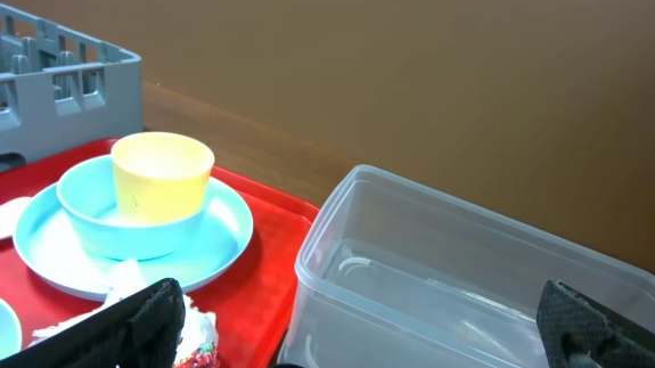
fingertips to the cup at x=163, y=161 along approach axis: 20.6 cm
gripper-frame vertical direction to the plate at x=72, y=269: down
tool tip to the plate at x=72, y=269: 29.2 cm
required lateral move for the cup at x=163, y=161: left
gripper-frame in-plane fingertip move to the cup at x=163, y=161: left by 16.6 cm, down by 5.6 cm
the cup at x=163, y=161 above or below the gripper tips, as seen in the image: above
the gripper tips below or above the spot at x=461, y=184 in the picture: below
